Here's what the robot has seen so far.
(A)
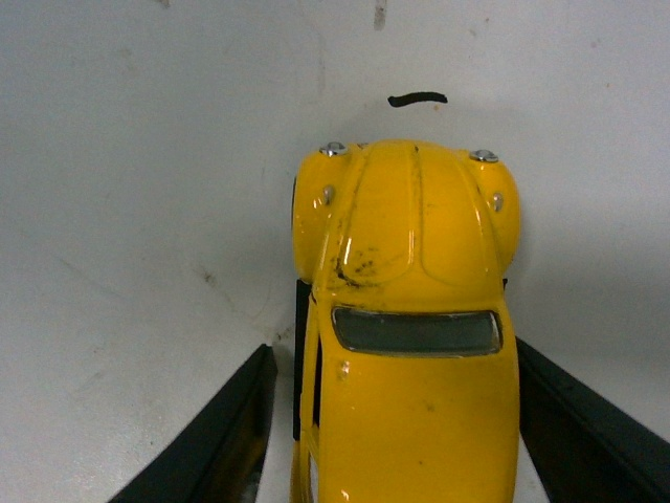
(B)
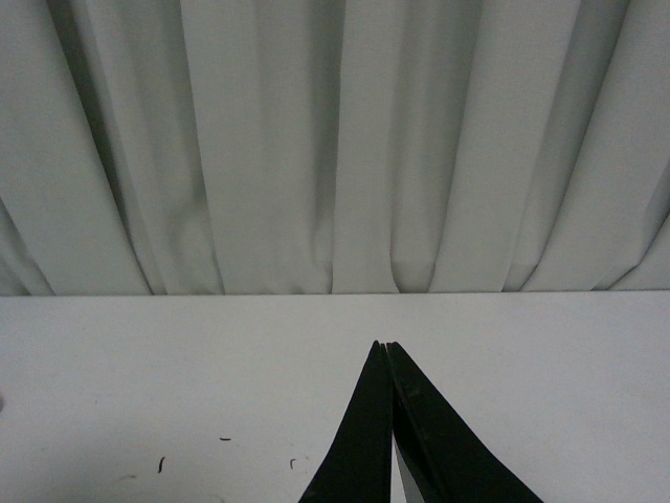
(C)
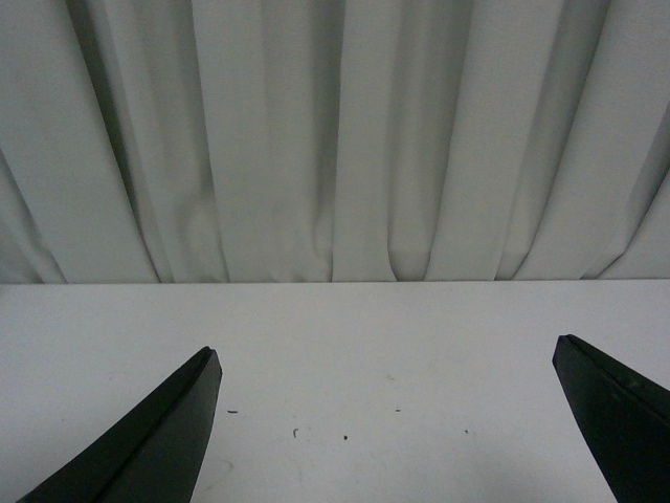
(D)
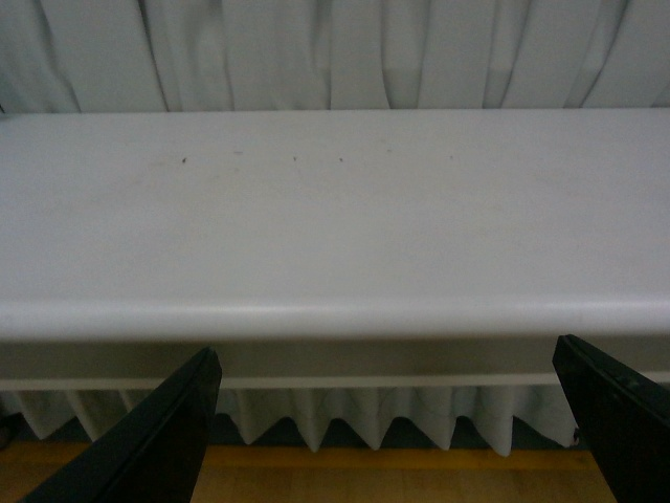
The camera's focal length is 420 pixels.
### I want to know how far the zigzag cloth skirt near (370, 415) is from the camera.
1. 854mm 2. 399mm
1.

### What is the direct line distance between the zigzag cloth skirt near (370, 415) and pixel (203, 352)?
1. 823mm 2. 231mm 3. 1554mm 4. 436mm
1.

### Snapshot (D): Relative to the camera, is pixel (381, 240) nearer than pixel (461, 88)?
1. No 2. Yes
2.

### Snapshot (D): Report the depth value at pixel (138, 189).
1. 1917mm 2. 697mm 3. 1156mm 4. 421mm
4.

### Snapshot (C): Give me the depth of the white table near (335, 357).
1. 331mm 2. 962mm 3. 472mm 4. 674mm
3.

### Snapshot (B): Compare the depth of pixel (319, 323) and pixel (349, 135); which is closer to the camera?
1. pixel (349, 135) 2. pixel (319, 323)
1.

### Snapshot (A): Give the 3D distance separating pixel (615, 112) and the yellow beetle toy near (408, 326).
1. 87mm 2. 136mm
1.

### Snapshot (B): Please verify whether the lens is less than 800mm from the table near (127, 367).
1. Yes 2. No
1.

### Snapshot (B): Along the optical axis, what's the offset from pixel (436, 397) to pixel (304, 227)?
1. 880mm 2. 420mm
2.

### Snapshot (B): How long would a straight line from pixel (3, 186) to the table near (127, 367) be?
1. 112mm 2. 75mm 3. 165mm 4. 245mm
4.

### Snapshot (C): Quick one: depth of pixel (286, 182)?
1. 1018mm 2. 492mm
2.

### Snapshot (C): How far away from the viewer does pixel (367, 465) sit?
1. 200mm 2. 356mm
2.

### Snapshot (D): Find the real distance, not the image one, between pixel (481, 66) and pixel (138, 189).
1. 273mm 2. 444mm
2.

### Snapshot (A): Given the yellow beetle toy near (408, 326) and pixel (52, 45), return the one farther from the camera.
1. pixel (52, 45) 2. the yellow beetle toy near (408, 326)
1.

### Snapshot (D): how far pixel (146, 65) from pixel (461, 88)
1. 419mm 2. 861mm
1.

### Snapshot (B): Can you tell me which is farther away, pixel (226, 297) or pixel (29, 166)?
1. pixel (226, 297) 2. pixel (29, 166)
1.

